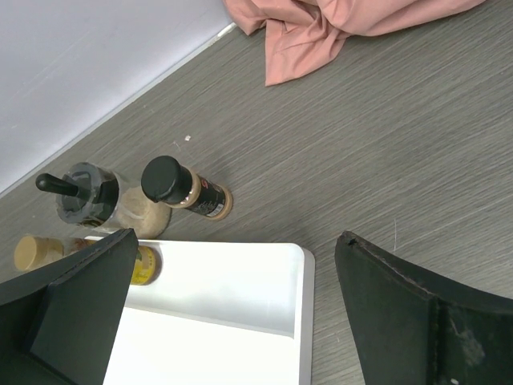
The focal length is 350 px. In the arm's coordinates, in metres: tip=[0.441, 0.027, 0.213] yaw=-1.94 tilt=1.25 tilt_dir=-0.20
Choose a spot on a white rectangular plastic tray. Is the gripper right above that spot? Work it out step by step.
White rectangular plastic tray: pixel (216, 324)
Where the gripper would land: (331, 279)
Offset right in the picture: about -0.110 m
Offset up in the picture: about -0.039 m
Picture right, in the arm's axes = (cos(yaw), sin(yaw)) = (cos(-1.94), sin(-1.94)) = (-0.361, -0.933)
Picture up, in the arm's axes = (-sin(yaw), cos(yaw)) = (0.933, -0.361)
Move = offset right * picture right + offset up * picture up = -0.110 * (-0.361, -0.933) + (-0.039) * (0.933, -0.361) = (0.003, 0.117) m
Target = tip + move = (0.441, 0.027) + (0.003, 0.117) = (0.444, 0.144) m
Length of the move = sqrt(0.003^2 + 0.117^2) = 0.117 m
Lined up (within 0.02 m)? 0.117 >= 0.02, so no
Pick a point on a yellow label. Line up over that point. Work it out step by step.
Yellow label: pixel (145, 260)
Where the gripper would land: (331, 279)
Offset right in the picture: about -0.190 m
Offset up in the picture: about 0.025 m
Picture right, in the arm's axes = (cos(yaw), sin(yaw)) = (cos(-1.94), sin(-1.94)) = (-0.361, -0.933)
Picture up, in the arm's axes = (-sin(yaw), cos(yaw)) = (0.933, -0.361)
Move = offset right * picture right + offset up * picture up = -0.190 * (-0.361, -0.933) + 0.025 * (0.933, -0.361) = (0.092, 0.168) m
Target = tip + move = (0.441, 0.027) + (0.092, 0.168) = (0.533, 0.195) m
Length of the move = sqrt(0.092^2 + 0.168^2) = 0.192 m
Already lined up (within 0.02 m)? 0.192 >= 0.02, so no
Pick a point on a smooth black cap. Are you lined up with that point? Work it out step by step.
Smooth black cap: pixel (167, 176)
Where the gripper would land: (331, 279)
Offset right in the picture: about -0.107 m
Offset up in the picture: about 0.080 m
Picture right, in the arm's axes = (cos(yaw), sin(yaw)) = (cos(-1.94), sin(-1.94)) = (-0.361, -0.933)
Picture up, in the arm's axes = (-sin(yaw), cos(yaw)) = (0.933, -0.361)
Move = offset right * picture right + offset up * picture up = -0.107 * (-0.361, -0.933) + 0.080 * (0.933, -0.361) = (0.113, 0.071) m
Target = tip + move = (0.441, 0.027) + (0.113, 0.071) = (0.554, 0.098) m
Length of the move = sqrt(0.113^2 + 0.071^2) = 0.133 m
Lined up (within 0.02 m)? 0.133 >= 0.02, so no
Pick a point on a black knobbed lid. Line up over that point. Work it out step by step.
Black knobbed lid: pixel (86, 188)
Where the gripper would land: (331, 279)
Offset right in the picture: about -0.194 m
Offset up in the picture: about 0.081 m
Picture right, in the arm's axes = (cos(yaw), sin(yaw)) = (cos(-1.94), sin(-1.94)) = (-0.361, -0.933)
Picture up, in the arm's axes = (-sin(yaw), cos(yaw)) = (0.933, -0.361)
Move = offset right * picture right + offset up * picture up = -0.194 * (-0.361, -0.933) + 0.081 * (0.933, -0.361) = (0.146, 0.152) m
Target = tip + move = (0.441, 0.027) + (0.146, 0.152) = (0.587, 0.179) m
Length of the move = sqrt(0.146^2 + 0.152^2) = 0.211 m
Already lined up (within 0.02 m)? 0.211 >= 0.02, so no
